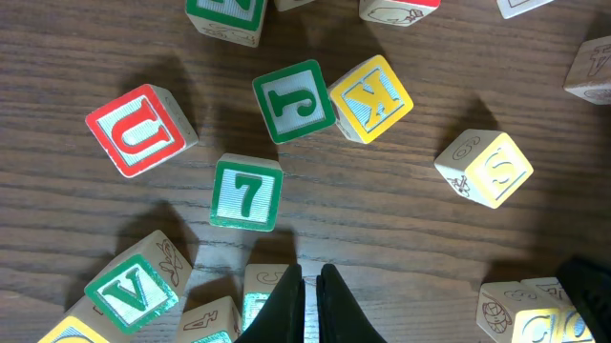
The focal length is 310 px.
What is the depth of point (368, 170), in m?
0.179
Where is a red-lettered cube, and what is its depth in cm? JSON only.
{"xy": [140, 128], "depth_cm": 12.9}
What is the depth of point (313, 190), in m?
0.176
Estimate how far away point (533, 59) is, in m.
0.184
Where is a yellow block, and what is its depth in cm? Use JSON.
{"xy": [499, 170], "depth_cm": 15.9}
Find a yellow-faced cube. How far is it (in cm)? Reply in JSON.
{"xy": [372, 101], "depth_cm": 14.2}
